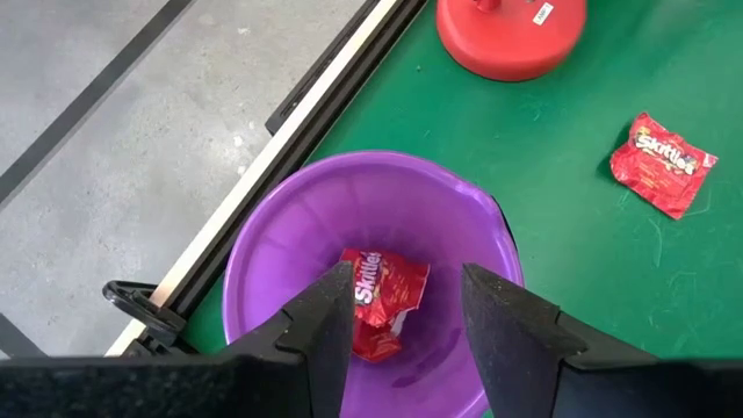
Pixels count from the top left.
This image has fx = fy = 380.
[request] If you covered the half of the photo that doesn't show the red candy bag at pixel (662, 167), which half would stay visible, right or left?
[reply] right
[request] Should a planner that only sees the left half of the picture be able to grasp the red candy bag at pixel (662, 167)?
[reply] no
